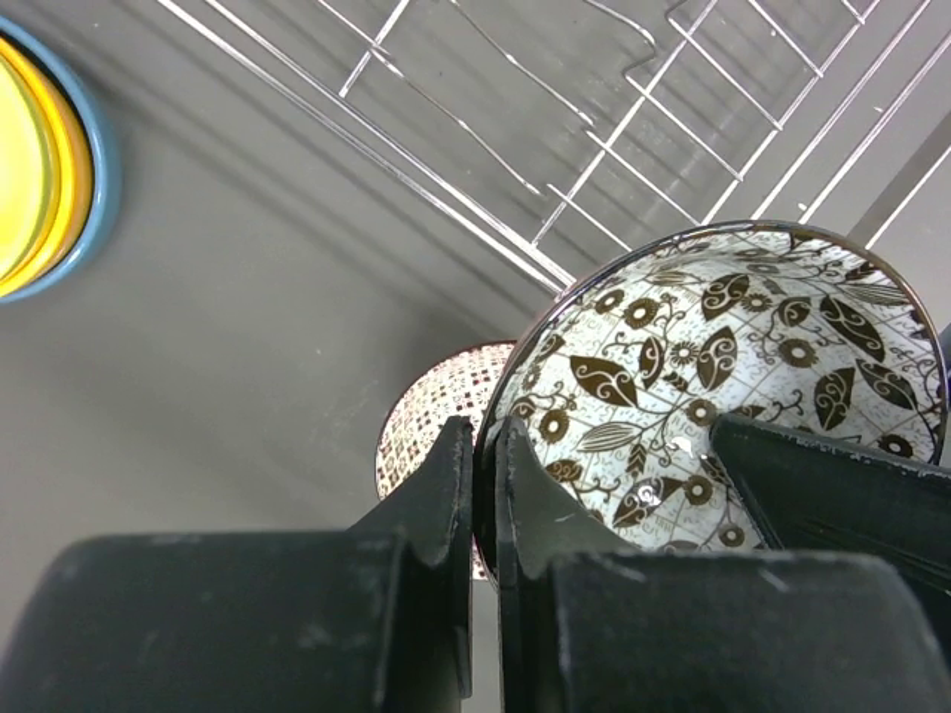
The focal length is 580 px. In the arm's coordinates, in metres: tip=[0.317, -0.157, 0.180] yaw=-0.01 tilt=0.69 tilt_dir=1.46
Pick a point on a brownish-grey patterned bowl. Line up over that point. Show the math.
Brownish-grey patterned bowl: pixel (774, 323)
Spot straight below the gripper: (486, 432)
Gap right in the picture ≈ 0.083 m
Gap up in the picture ≈ 0.026 m
Picture right, in the arm's axes = (cos(yaw), sin(yaw)) = (cos(-0.01), sin(-0.01)) = (1.000, -0.010)
Picture up, in the arm's axes = (-sin(yaw), cos(yaw)) = (0.010, 1.000)
Move = gap right × picture right + gap up × picture up = 0.083 × (1.000, -0.010) + 0.026 × (0.010, 1.000) = (0.083, 0.025) m
New position = tip + move = (0.317, -0.157) + (0.083, 0.025) = (0.400, -0.132) m
Length of the move = √(0.083² + 0.025²) = 0.087 m
Lined up before the move (within 0.02 m)? 0.087 ≥ 0.02, so no
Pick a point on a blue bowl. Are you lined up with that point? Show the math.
Blue bowl: pixel (107, 170)
Spot straight below the gripper: (486, 432)
Gap right in the picture ≈ -0.149 m
Gap up in the picture ≈ 0.081 m
Picture right, in the arm's axes = (cos(yaw), sin(yaw)) = (cos(-0.01), sin(-0.01)) = (1.000, -0.010)
Picture up, in the arm's axes = (-sin(yaw), cos(yaw)) = (0.010, 1.000)
Move = gap right × picture right + gap up × picture up = -0.149 × (1.000, -0.010) + 0.081 × (0.010, 1.000) = (-0.148, 0.082) m
New position = tip + move = (0.317, -0.157) + (-0.148, 0.082) = (0.169, -0.075) m
Length of the move = √((-0.148)² + 0.082²) = 0.169 m
Lined up (within 0.02 m)? 0.169 ≥ 0.02, so no
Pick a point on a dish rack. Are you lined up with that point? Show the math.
Dish rack: pixel (575, 129)
Spot straight below the gripper: (486, 432)
Gap right in the picture ≈ 0.055 m
Gap up in the picture ≈ 0.106 m
Picture right, in the arm's axes = (cos(yaw), sin(yaw)) = (cos(-0.01), sin(-0.01)) = (1.000, -0.010)
Picture up, in the arm's axes = (-sin(yaw), cos(yaw)) = (0.010, 1.000)
Move = gap right × picture right + gap up × picture up = 0.055 × (1.000, -0.010) + 0.106 × (0.010, 1.000) = (0.056, 0.105) m
New position = tip + move = (0.317, -0.157) + (0.056, 0.105) = (0.373, -0.052) m
Length of the move = √(0.056² + 0.105²) = 0.119 m
Lined up (within 0.02 m)? 0.119 ≥ 0.02, so no
